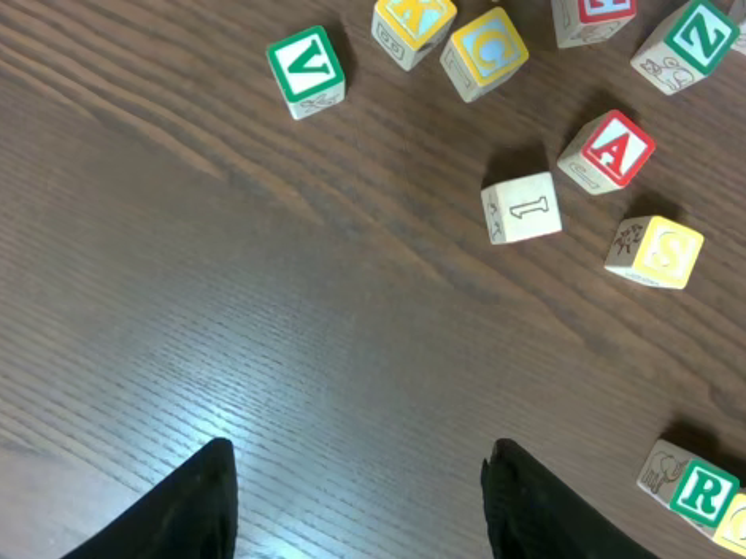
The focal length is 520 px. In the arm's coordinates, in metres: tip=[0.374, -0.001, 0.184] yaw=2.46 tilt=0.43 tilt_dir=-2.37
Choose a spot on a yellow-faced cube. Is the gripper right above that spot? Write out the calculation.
Yellow-faced cube: pixel (657, 246)
Where the gripper would land: (335, 336)
Gap right in the picture ≈ 0.162 m
Gap up in the picture ≈ 0.050 m
Picture right, in the arm's axes = (cos(yaw), sin(yaw)) = (cos(2.46), sin(2.46)) = (-0.777, 0.630)
Picture up, in the arm's axes = (-sin(yaw), cos(yaw)) = (-0.630, -0.777)
Move = gap right * picture right + gap up * picture up = 0.162 * (-0.777, 0.630) + 0.050 * (-0.630, -0.777) = (-0.157, 0.063) m
New position = tip + move = (0.374, -0.001) + (-0.157, 0.063) = (0.217, 0.062) m
Length of the move = sqrt((-0.157)^2 + 0.063^2) = 0.169 m
Lined up (within 0.02 m)? 0.169 >= 0.02, so no
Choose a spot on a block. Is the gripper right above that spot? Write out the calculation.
Block: pixel (300, 56)
Where the gripper would land: (335, 336)
Gap right in the picture ≈ -0.018 m
Gap up in the picture ≈ 0.140 m
Picture right, in the arm's axes = (cos(yaw), sin(yaw)) = (cos(2.46), sin(2.46)) = (-0.777, 0.630)
Picture up, in the arm's axes = (-sin(yaw), cos(yaw)) = (-0.630, -0.777)
Move = gap right * picture right + gap up * picture up = -0.018 * (-0.777, 0.630) + 0.140 * (-0.630, -0.777) = (-0.074, -0.120) m
New position = tip + move = (0.374, -0.001) + (-0.074, -0.120) = (0.300, -0.121) m
Length of the move = sqrt((-0.074)^2 + (-0.120)^2) = 0.141 m
Lined up (within 0.02 m)? 0.141 >= 0.02, so no
